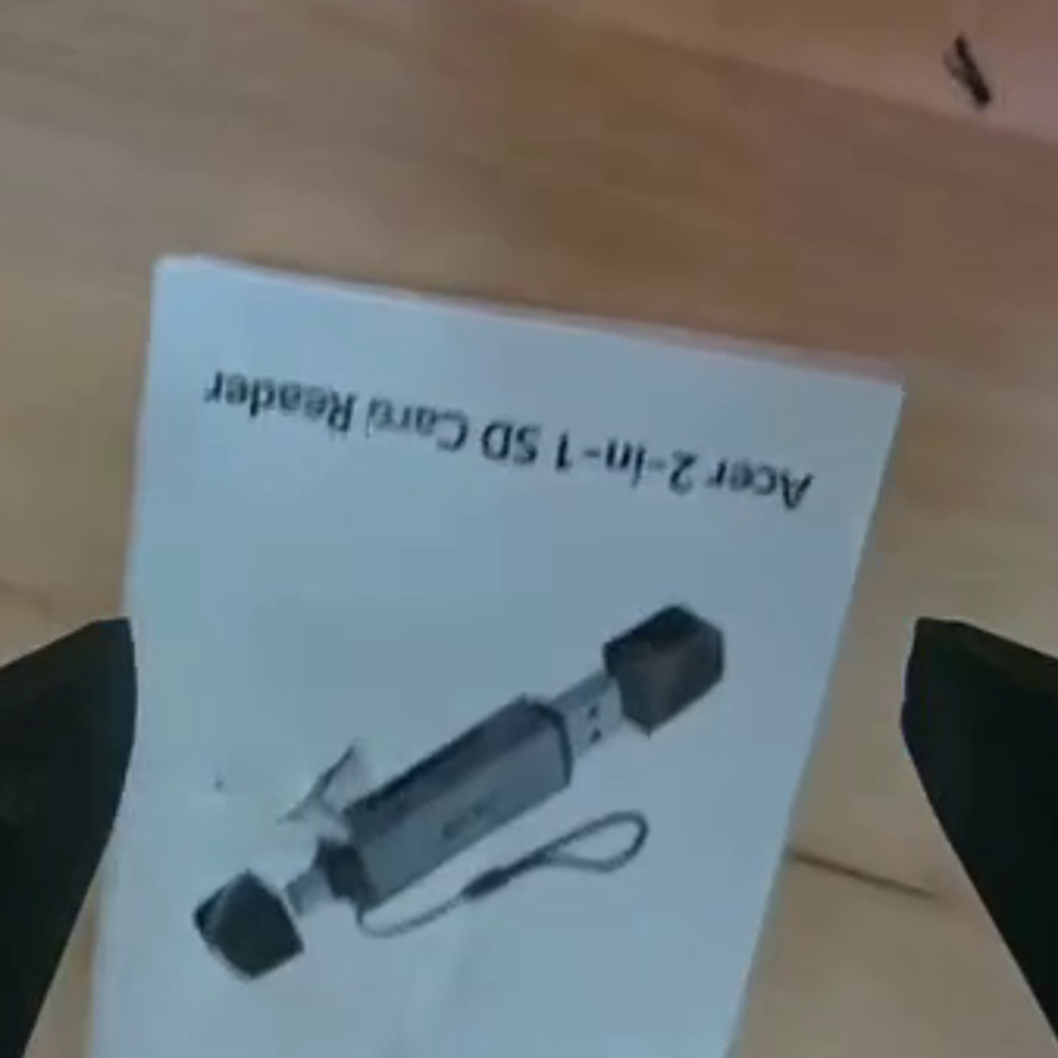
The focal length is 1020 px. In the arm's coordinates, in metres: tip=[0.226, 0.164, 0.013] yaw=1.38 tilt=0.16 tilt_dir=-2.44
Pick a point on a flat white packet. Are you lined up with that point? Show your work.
Flat white packet: at (499, 677)
Going straight down, the gripper lands at: (551, 601)
Error right in the image ~ -0.007 m
Error up in the image ~ -0.012 m
Image right, in the arm's axes = (cos(yaw), sin(yaw)) = (cos(1.38), sin(1.38)) = (0.190, 0.982)
Image up, in the arm's axes = (-sin(yaw), cos(yaw)) = (-0.982, 0.190)
Move = error right * image right + error up * image up = -0.007 * (0.190, 0.982) + (-0.012) * (-0.982, 0.190) = (0.010, -0.009) m
Target = tip + move = (0.226, 0.164) + (0.010, -0.009) = (0.236, 0.155) m
Distance to move = sqrt(0.010**2 + (-0.009)**2) = 0.013 m
Lined up (within 0.02 m)? 0.013 < 0.02, so yes
